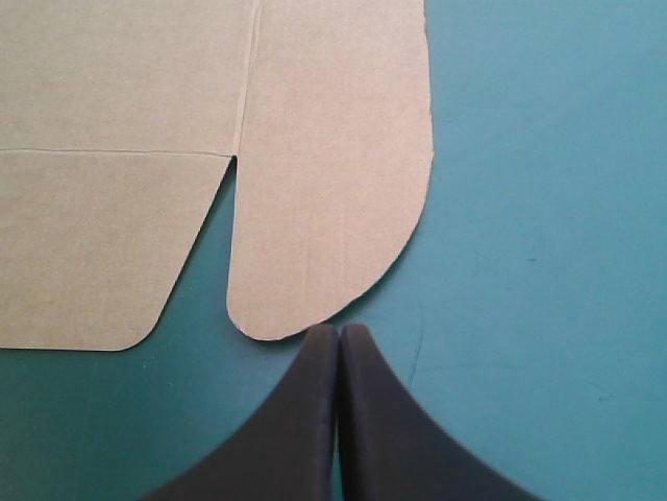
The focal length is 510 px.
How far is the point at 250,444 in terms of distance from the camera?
2.82 inches

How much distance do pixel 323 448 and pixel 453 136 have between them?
177 mm

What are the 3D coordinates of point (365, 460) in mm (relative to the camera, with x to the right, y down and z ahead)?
(4, 31, 68)

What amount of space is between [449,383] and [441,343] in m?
0.014

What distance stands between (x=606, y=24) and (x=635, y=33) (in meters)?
0.014

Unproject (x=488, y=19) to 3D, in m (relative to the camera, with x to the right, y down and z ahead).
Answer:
(0.076, -0.100, 0.252)

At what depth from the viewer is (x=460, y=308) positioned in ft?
0.638

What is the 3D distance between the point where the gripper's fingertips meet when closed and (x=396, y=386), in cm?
3.4

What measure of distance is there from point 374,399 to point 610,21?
0.786ft

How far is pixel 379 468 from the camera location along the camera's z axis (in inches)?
2.59

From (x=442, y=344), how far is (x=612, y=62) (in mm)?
155

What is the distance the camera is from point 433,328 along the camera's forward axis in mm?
193

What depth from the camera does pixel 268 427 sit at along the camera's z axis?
77 mm

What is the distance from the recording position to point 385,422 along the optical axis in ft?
0.259

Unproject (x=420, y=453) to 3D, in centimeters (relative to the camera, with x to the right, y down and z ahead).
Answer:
(1.2, 3.1, 7.0)

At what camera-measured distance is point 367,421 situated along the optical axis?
7.9 cm

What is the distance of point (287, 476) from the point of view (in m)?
0.063

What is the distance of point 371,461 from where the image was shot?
0.068 m
